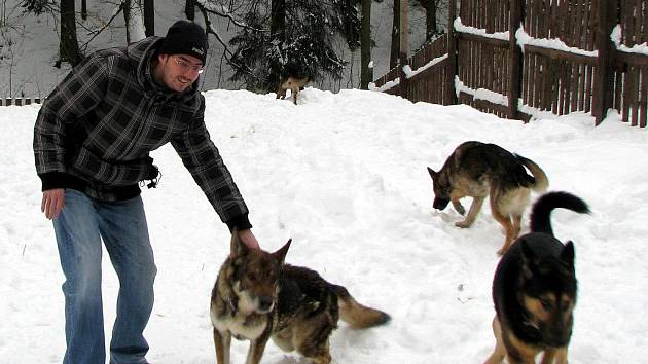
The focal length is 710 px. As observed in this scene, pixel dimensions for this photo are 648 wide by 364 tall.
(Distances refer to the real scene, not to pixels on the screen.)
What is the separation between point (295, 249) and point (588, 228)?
8.90 feet

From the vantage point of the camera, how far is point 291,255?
648 centimetres

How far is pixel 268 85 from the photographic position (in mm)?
26766

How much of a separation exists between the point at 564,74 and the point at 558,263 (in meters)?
8.21

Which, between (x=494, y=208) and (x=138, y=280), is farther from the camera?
(x=494, y=208)

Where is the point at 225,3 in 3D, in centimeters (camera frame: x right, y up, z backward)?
(-428, 777, -3095)

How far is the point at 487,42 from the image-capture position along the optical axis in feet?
45.5

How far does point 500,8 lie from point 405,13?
7.45 m

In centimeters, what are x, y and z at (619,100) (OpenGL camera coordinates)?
(406, 112, -977)

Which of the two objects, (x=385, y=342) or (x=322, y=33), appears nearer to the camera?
(x=385, y=342)

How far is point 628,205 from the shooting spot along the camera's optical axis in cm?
673

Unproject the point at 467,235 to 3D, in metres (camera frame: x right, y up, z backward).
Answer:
(1.38, -0.52, -6.86)

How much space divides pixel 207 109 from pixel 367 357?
439 inches

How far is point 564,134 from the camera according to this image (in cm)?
991

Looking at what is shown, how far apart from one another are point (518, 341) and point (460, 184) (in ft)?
11.3

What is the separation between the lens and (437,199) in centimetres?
727

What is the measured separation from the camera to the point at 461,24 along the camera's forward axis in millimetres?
15336

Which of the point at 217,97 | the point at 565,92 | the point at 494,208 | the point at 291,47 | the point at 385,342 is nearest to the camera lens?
the point at 385,342

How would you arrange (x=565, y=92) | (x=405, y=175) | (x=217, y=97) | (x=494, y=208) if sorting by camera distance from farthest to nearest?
(x=217, y=97), (x=565, y=92), (x=405, y=175), (x=494, y=208)

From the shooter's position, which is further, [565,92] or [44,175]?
[565,92]

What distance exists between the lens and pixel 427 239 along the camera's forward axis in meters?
6.42

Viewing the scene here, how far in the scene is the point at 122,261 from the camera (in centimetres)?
420

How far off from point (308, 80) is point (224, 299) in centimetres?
1387
